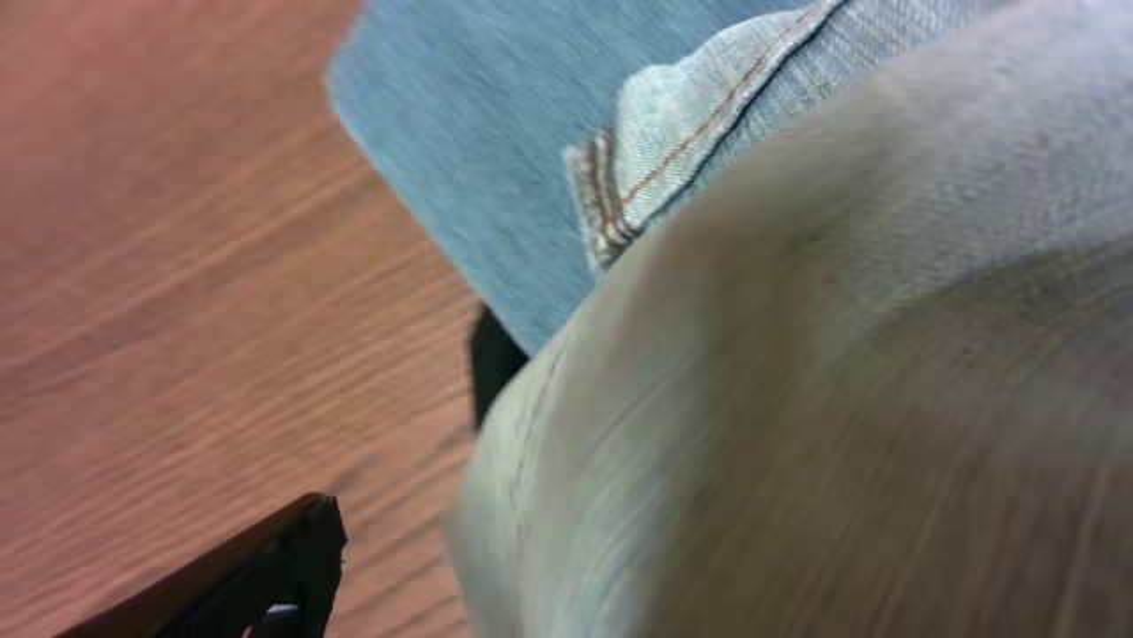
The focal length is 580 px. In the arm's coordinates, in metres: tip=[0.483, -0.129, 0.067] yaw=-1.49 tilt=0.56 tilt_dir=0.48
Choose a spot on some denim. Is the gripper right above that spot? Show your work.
Denim: at (478, 80)
Going straight down, the gripper lands at: (621, 458)
Offset right in the picture ≈ -0.030 m
Offset up in the picture ≈ 0.098 m
Picture right, in the arm's axes = (cos(yaw), sin(yaw)) = (cos(-1.49), sin(-1.49)) = (0.081, -0.997)
Picture up, in the arm's axes = (-sin(yaw), cos(yaw)) = (0.997, 0.081)
Move = offset right · picture right + offset up · picture up = -0.030 · (0.081, -0.997) + 0.098 · (0.997, 0.081) = (0.095, 0.038) m
Target = tip + move = (0.483, -0.129) + (0.095, 0.038) = (0.578, -0.091) m
Distance to move = √(0.095² + 0.038²) = 0.102 m
Lined up (within 0.02 m)? 0.102 ≥ 0.02, so no
